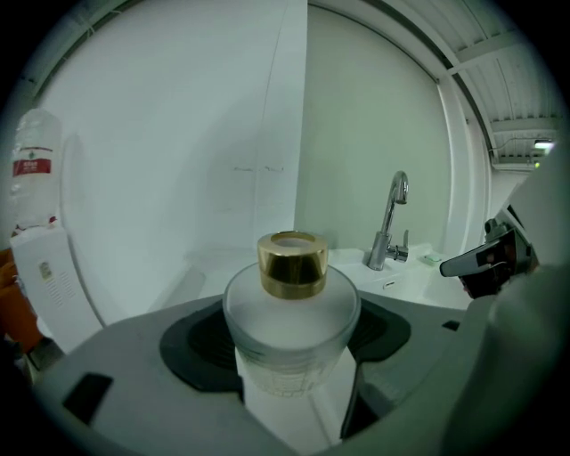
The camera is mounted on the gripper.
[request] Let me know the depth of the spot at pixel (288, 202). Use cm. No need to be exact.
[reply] about 32 cm
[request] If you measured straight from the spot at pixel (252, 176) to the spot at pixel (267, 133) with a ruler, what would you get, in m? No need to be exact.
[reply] about 0.11 m
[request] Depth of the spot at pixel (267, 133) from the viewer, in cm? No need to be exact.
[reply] about 28 cm
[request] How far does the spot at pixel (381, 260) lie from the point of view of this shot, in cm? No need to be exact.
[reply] about 33 cm
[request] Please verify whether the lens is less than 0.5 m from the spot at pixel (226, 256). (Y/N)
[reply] Y
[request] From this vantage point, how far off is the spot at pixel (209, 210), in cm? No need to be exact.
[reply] about 29 cm
